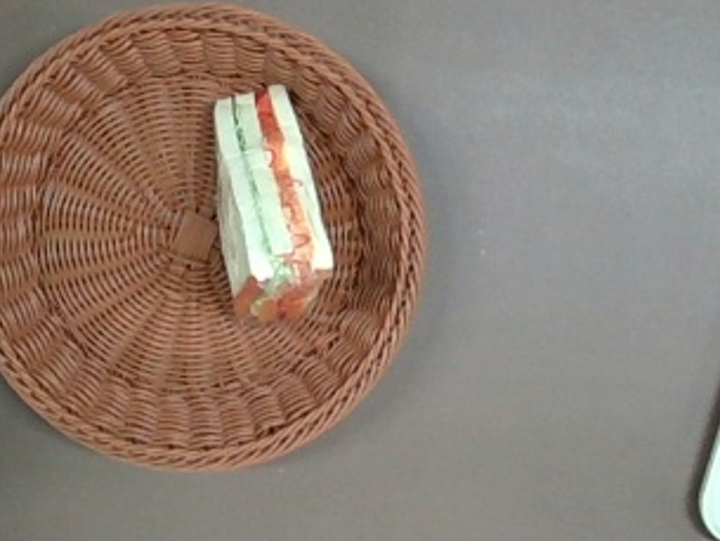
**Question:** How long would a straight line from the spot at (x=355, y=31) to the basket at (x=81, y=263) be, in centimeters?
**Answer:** 24.0 cm.

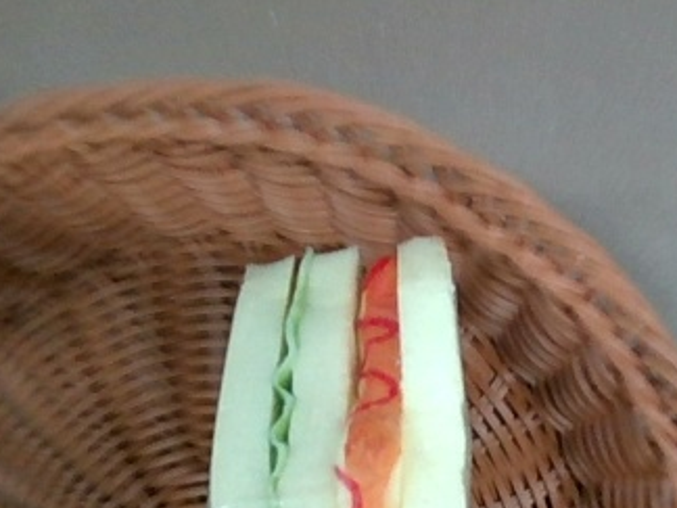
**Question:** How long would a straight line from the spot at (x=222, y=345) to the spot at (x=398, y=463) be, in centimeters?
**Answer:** 13.0 cm.

